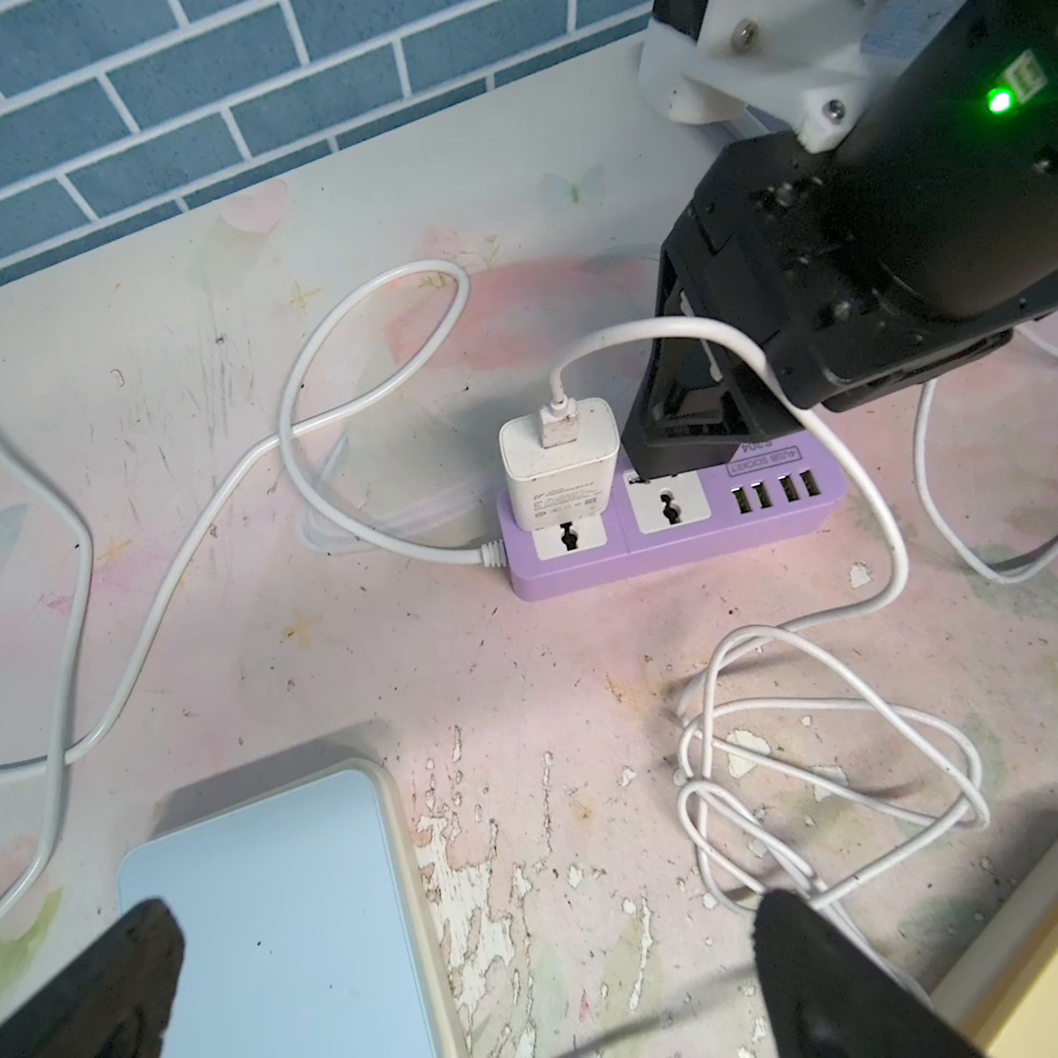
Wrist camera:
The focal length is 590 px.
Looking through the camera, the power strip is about 27.5 cm away.
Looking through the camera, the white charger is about 23.3 cm away.
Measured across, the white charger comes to 4.3 cm.
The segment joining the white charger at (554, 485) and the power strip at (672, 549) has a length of 7.8 cm.
